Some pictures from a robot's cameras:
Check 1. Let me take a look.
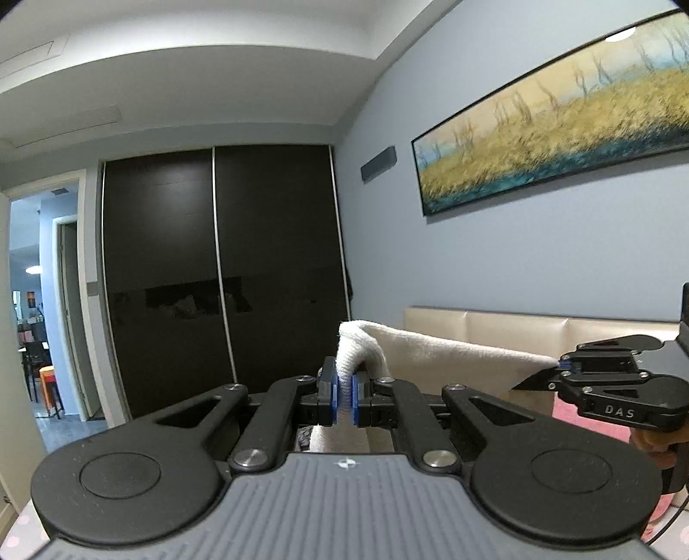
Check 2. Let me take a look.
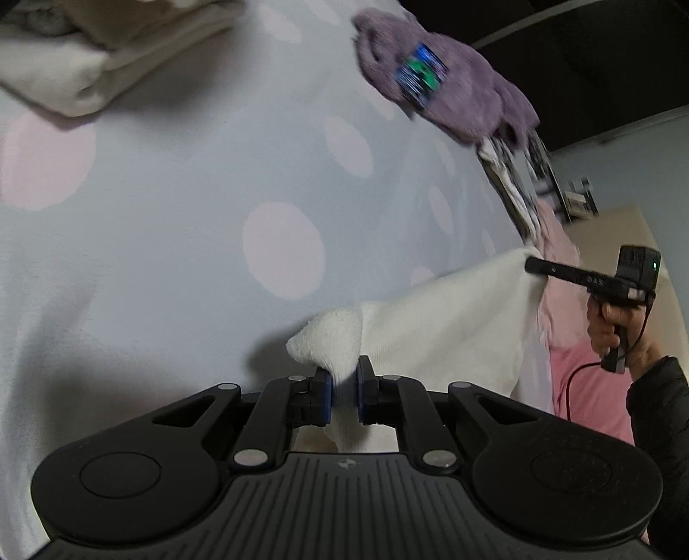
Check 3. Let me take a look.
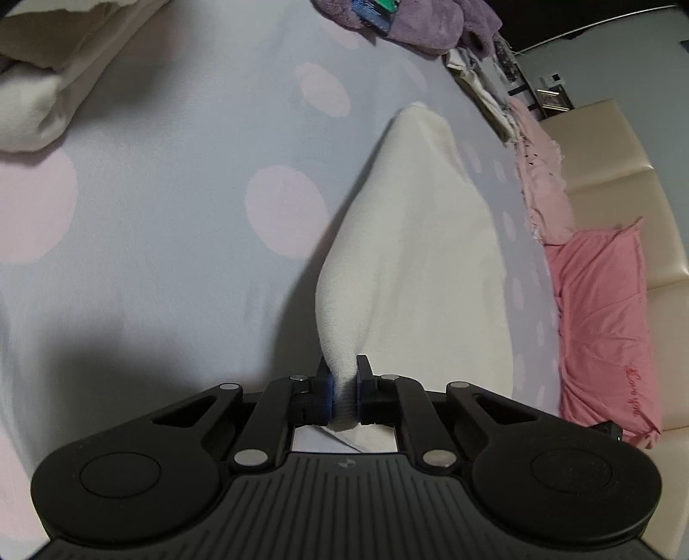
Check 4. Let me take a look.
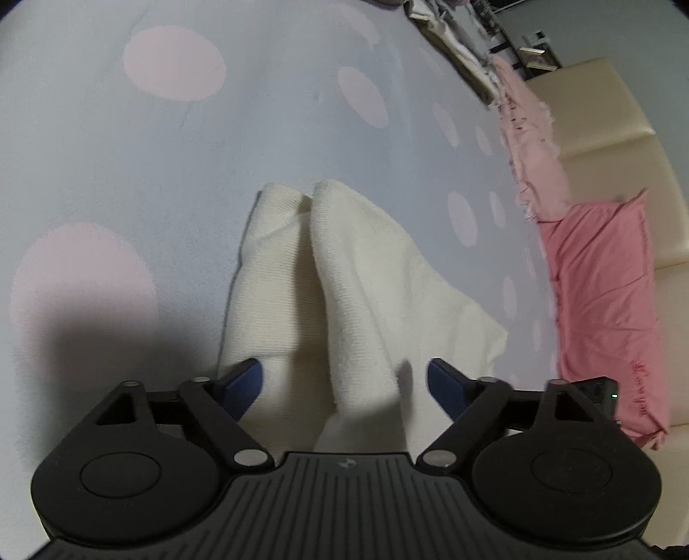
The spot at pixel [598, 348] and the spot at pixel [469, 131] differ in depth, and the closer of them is the spot at pixel [469, 131].
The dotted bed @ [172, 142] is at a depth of 0.4 feet.
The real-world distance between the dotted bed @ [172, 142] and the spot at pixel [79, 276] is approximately 0.3 feet.
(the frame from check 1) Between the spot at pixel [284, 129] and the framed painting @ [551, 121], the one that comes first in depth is the framed painting @ [551, 121].
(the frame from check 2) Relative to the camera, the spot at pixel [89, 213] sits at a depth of 0.4 feet.
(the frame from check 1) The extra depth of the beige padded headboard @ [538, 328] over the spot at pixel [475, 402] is 2.5 feet.
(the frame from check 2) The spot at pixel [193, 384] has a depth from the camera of 0.5 feet.
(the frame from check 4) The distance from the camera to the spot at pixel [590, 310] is 2.2 feet.
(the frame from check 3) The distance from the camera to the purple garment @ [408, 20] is 1.3 feet.
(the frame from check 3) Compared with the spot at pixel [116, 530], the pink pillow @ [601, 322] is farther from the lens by 2.2 feet.
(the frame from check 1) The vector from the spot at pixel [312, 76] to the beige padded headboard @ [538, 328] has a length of 5.4 feet.
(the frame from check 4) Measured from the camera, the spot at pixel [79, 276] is 0.3 feet away.
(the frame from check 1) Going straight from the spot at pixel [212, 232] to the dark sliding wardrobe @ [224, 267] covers 0.7 feet.
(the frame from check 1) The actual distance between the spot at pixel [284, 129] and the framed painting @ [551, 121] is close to 5.8 feet.
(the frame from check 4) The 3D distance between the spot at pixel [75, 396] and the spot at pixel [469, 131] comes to 1.9 feet.
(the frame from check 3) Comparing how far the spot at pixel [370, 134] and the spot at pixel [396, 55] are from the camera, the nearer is the spot at pixel [370, 134].
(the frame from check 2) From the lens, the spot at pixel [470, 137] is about 1.9 feet away.
